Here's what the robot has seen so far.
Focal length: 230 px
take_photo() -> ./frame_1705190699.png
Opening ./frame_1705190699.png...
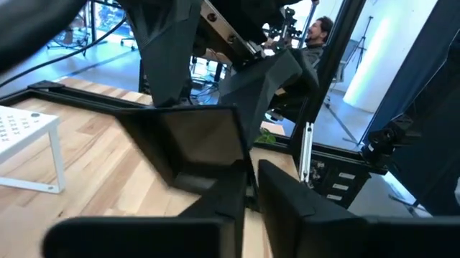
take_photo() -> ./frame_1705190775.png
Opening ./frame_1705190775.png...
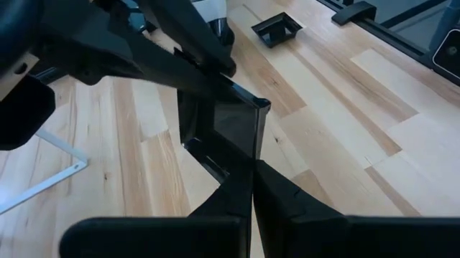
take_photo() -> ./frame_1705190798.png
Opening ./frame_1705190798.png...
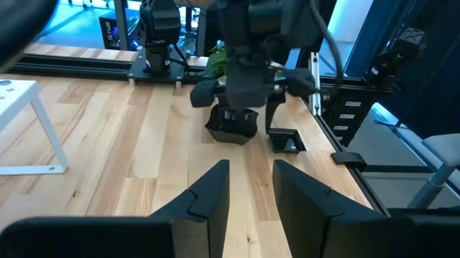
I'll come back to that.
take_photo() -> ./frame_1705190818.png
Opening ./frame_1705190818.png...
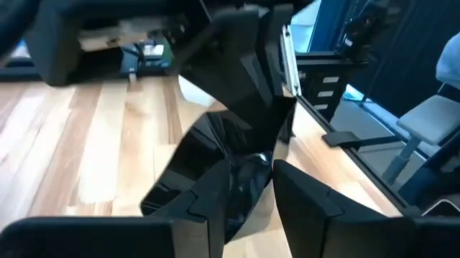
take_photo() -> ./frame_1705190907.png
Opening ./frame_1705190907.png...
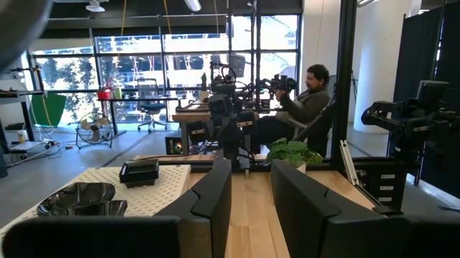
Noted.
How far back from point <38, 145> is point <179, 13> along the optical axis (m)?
Around 0.57m

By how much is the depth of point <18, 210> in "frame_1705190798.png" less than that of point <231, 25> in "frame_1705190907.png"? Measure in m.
3.89m

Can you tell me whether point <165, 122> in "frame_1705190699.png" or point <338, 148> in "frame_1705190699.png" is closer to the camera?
Point <165, 122> in "frame_1705190699.png"

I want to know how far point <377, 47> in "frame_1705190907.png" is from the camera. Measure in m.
Around 3.63m

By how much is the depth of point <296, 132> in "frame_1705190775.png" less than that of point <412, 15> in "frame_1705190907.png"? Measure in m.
2.44m

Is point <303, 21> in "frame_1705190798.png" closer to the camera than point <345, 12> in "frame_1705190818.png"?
Yes

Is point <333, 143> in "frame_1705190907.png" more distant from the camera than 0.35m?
Yes

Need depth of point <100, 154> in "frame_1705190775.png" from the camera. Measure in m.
Around 0.34m

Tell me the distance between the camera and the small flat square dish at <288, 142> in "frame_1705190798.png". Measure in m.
Around 0.44m

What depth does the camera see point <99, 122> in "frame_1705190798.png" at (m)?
Around 0.42m

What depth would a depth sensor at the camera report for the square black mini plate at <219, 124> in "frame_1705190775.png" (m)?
Around 0.11m

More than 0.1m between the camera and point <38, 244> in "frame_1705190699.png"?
Yes

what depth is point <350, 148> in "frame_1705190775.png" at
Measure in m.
Around 0.24m

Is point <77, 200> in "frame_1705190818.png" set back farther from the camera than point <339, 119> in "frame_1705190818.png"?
No

